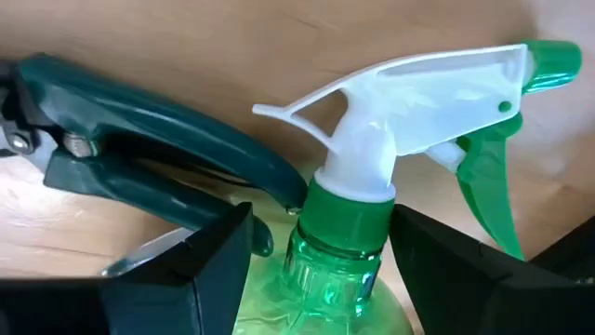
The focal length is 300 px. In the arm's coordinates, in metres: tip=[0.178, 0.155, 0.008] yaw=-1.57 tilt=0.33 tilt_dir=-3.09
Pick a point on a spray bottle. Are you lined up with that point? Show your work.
Spray bottle: pixel (390, 194)
Going straight down, the gripper lands at: (325, 217)
Offset right in the image: about 0.020 m
Offset up in the image: about 0.015 m
Image right, in the arm's axes = (cos(yaw), sin(yaw)) = (cos(-1.57), sin(-1.57)) = (0.001, -1.000)
Image up, in the arm's axes = (-sin(yaw), cos(yaw)) = (1.000, 0.001)
Move = offset right * image right + offset up * image up = 0.020 * (0.001, -1.000) + 0.015 * (1.000, 0.001) = (0.015, -0.020) m
Goal = tip + move = (0.178, 0.155) + (0.015, -0.020) = (0.193, 0.135) m
Distance to move = sqrt(0.015^2 + (-0.020)^2) = 0.025 m
Lined up (within 0.02 m)? 0.025 >= 0.02, so no
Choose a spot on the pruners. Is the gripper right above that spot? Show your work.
Pruners: pixel (139, 148)
Going straight down, the gripper lands at: (325, 217)
Offset right in the image: about -0.065 m
Offset up in the image: about 0.021 m
Image right, in the arm's axes = (cos(yaw), sin(yaw)) = (cos(-1.57), sin(-1.57)) = (0.001, -1.000)
Image up, in the arm's axes = (-sin(yaw), cos(yaw)) = (1.000, 0.001)
Move = offset right * image right + offset up * image up = -0.065 * (0.001, -1.000) + 0.021 * (1.000, 0.001) = (0.021, 0.065) m
Goal = tip + move = (0.178, 0.155) + (0.021, 0.065) = (0.199, 0.220) m
Distance to move = sqrt(0.021^2 + 0.065^2) = 0.068 m
Lined up (within 0.02 m)? 0.068 >= 0.02, so no
